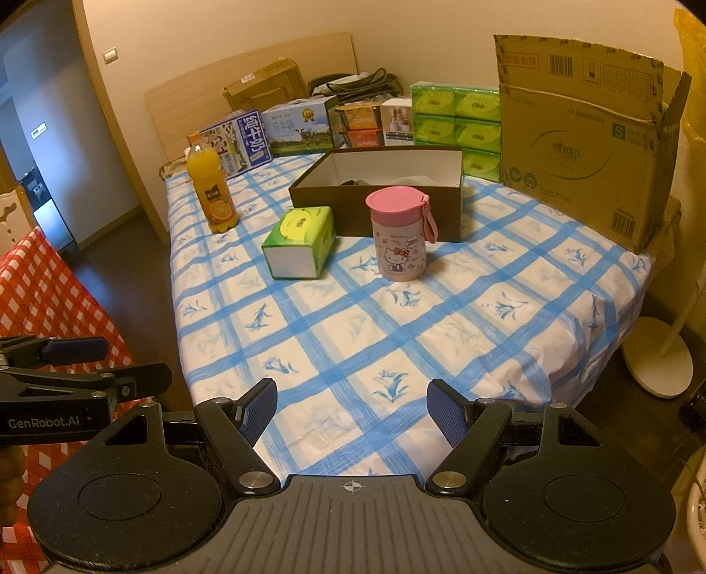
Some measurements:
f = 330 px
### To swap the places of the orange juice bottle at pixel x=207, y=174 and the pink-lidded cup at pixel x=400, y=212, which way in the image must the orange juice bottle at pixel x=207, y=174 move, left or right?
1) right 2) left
1

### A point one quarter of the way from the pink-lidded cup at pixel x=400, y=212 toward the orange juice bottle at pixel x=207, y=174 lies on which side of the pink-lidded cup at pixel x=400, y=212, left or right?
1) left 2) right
1

